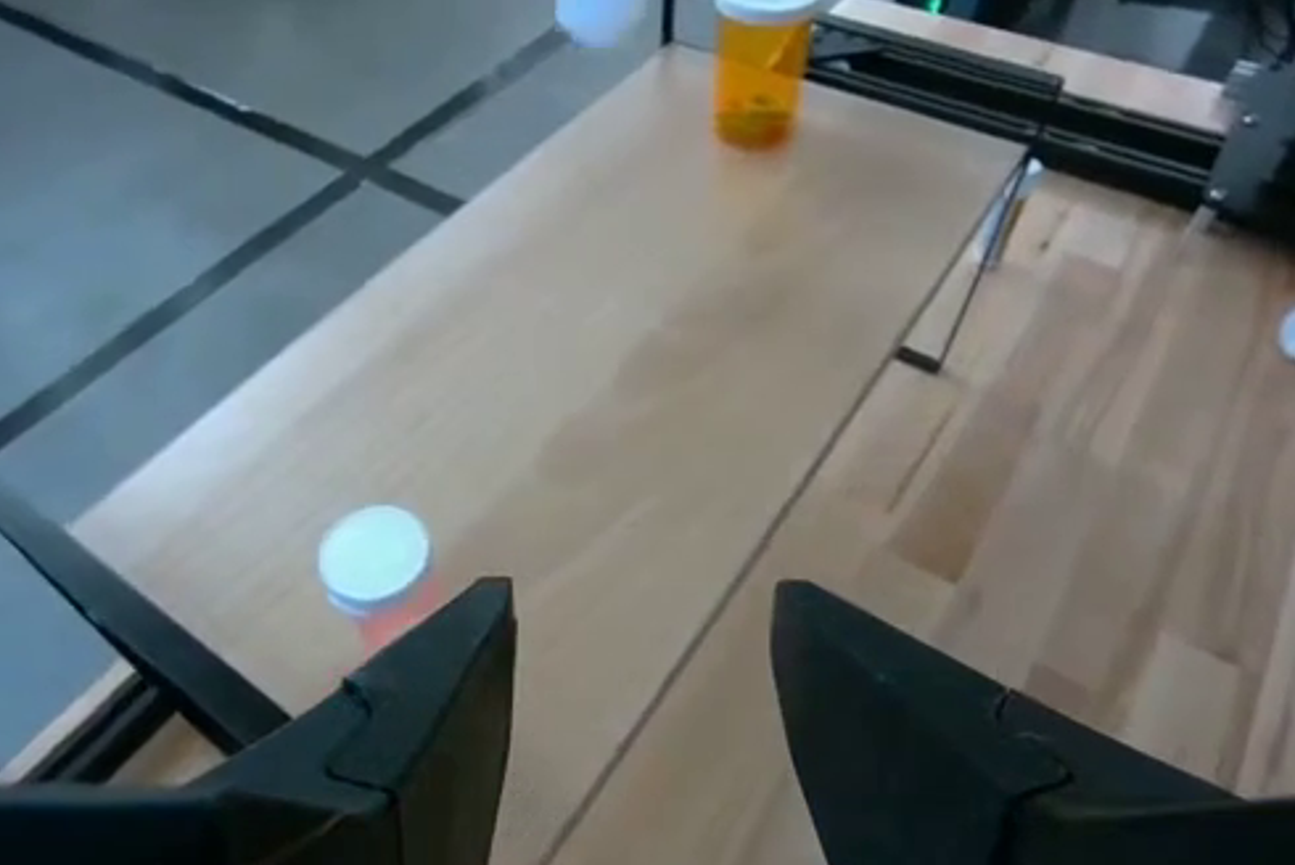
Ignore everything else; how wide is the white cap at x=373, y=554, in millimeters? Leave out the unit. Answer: 27
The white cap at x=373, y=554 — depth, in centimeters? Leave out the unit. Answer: 20.4
